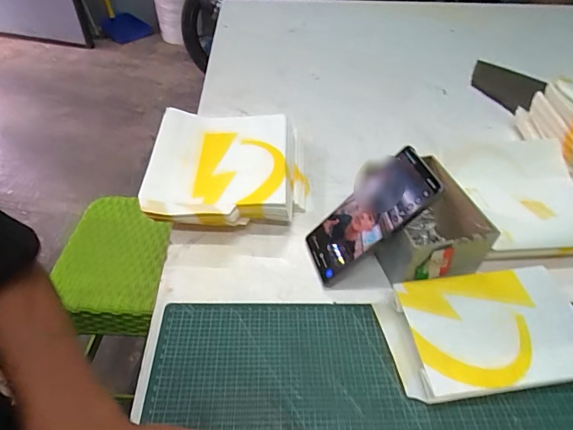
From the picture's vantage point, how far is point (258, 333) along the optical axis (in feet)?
1.305

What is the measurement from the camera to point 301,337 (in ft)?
1.298

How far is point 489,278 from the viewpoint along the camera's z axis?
16.49 inches

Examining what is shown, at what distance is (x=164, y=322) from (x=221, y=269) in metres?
0.089

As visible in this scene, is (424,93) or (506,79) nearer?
(506,79)

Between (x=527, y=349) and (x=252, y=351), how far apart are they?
0.846 feet

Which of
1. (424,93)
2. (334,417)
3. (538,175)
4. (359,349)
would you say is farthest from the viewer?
(424,93)

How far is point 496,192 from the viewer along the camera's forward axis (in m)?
0.535

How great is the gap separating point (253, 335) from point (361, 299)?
0.125 meters

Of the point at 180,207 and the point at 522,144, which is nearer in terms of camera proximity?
the point at 180,207

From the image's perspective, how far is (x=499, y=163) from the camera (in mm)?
554

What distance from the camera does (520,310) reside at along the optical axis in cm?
39.5

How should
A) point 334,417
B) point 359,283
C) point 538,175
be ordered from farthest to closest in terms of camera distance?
point 538,175, point 359,283, point 334,417

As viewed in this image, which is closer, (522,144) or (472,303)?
(472,303)

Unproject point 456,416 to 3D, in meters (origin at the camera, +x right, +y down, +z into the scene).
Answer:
(0.149, 0.177, 0.350)

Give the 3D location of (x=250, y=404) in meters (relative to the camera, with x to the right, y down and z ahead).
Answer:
(-0.033, 0.167, 0.349)

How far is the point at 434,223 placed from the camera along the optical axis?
482 millimetres

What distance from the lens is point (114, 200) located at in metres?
0.846

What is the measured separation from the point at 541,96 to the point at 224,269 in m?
0.584

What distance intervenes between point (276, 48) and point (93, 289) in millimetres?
812

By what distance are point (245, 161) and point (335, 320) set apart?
0.238 metres

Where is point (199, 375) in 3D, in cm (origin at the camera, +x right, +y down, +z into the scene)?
(-8.2, 15.0, 36.7)

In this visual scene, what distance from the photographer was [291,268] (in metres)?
0.461
